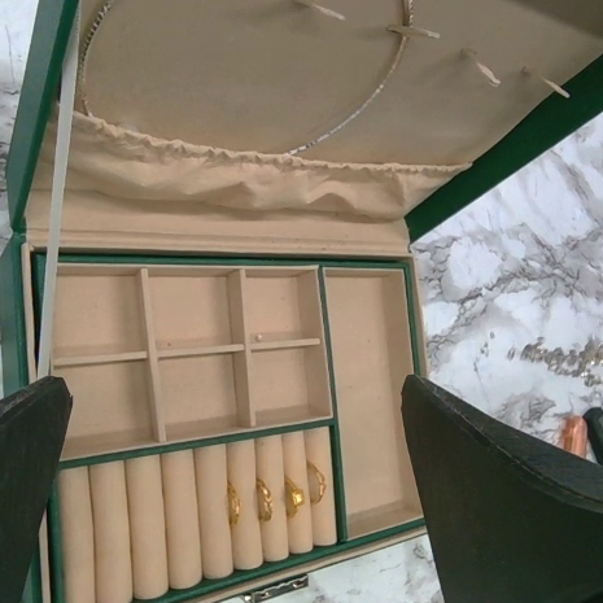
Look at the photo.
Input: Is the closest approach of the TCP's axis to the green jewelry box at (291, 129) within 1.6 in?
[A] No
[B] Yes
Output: B
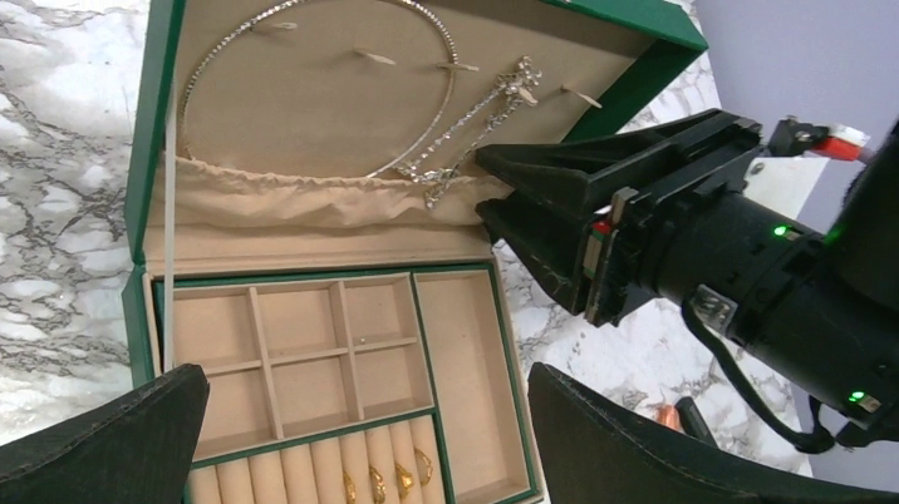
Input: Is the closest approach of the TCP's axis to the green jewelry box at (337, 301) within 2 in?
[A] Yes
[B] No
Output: B
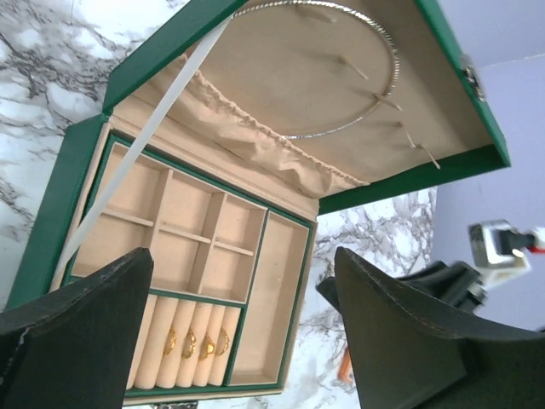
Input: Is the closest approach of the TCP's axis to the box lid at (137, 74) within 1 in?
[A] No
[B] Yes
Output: A
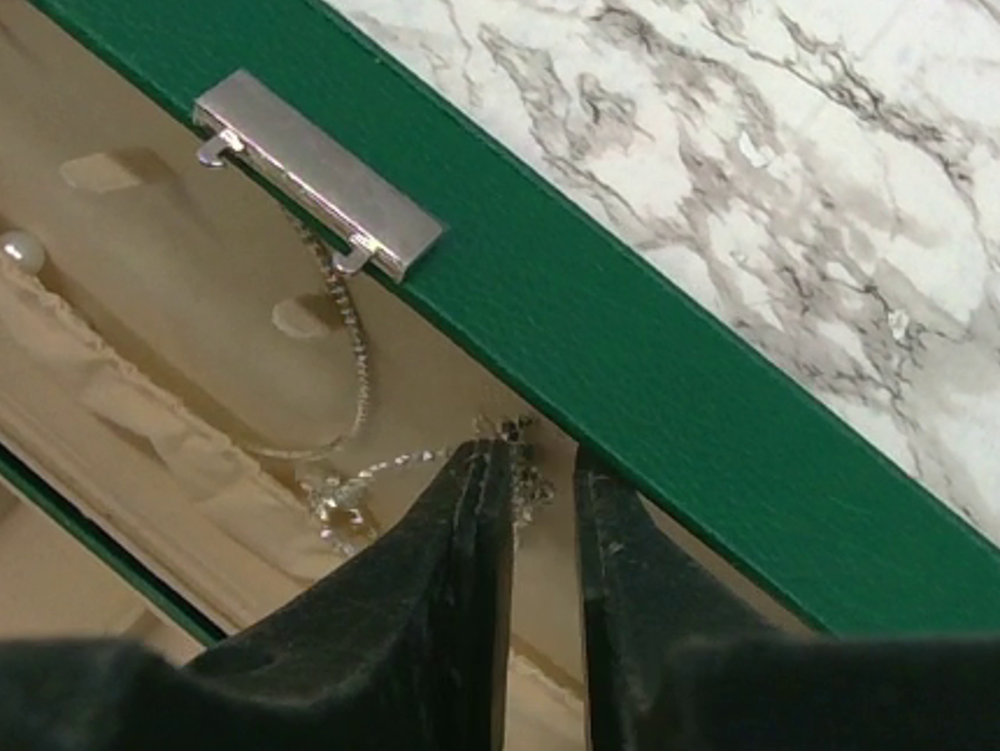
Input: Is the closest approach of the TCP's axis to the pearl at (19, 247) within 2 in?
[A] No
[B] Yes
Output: A
